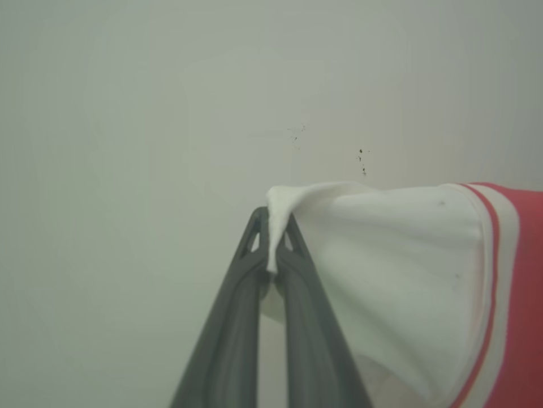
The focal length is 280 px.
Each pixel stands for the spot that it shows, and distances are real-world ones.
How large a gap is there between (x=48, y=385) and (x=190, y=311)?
0.711 ft

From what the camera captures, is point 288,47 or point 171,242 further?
point 288,47

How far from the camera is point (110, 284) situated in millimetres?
361

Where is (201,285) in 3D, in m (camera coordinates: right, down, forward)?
(-0.090, 0.105, 0.363)

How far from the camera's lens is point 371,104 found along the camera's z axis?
45.7 centimetres

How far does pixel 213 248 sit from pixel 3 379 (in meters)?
0.335

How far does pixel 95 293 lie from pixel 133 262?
0.063m

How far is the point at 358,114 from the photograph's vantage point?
0.457m

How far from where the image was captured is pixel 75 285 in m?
0.361

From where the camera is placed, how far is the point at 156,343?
1.191 ft

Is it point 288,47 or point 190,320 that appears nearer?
point 190,320

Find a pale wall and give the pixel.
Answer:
(90, 113)

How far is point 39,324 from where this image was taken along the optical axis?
1.189ft

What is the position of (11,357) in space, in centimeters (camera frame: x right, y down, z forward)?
(-34.5, 20.3, 36.3)

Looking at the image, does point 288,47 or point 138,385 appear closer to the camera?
point 138,385

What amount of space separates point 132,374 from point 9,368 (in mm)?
169

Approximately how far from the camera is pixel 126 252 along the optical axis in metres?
0.364

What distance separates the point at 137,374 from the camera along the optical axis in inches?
14.33
